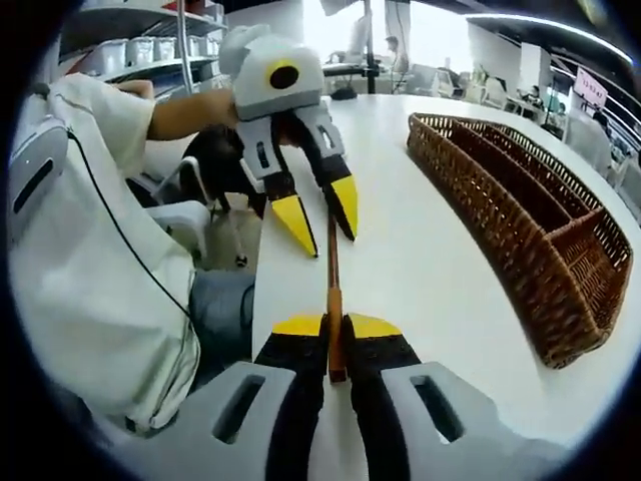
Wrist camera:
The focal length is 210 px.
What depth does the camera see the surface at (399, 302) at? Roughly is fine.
13 centimetres
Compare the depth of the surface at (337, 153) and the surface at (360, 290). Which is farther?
the surface at (337, 153)
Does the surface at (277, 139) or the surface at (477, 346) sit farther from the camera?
the surface at (277, 139)
